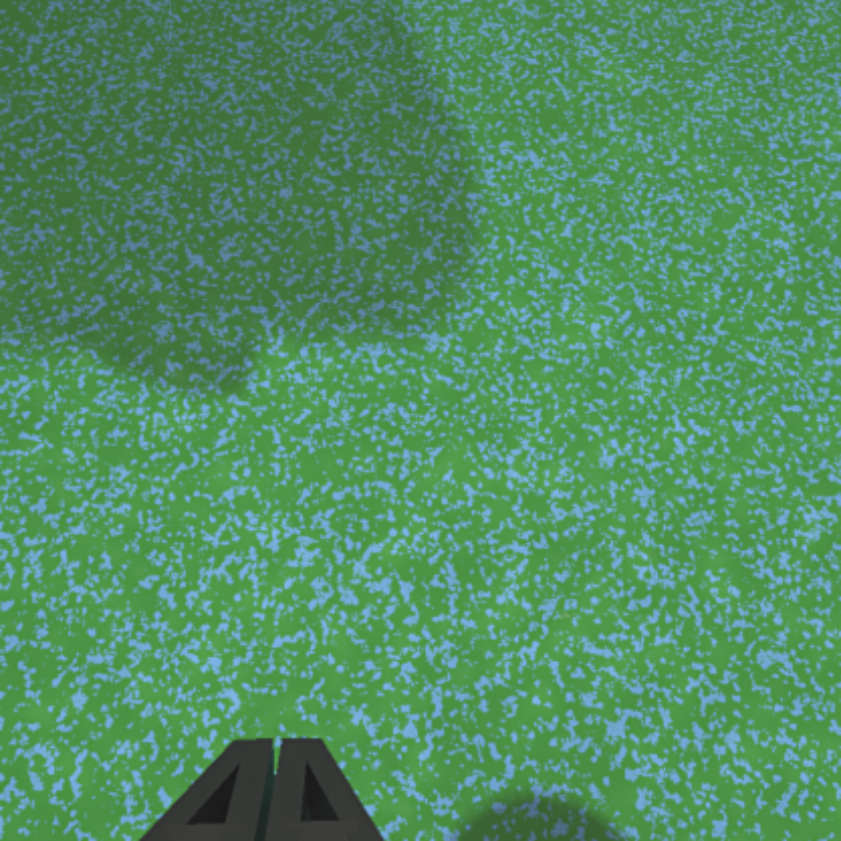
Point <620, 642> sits 16.2 centimeters from the camera.
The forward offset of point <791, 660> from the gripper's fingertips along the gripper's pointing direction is 6.2 centimeters.
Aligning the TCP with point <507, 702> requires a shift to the right.
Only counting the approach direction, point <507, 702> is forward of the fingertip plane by 5.6 centimeters.
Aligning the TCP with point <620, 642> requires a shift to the right.
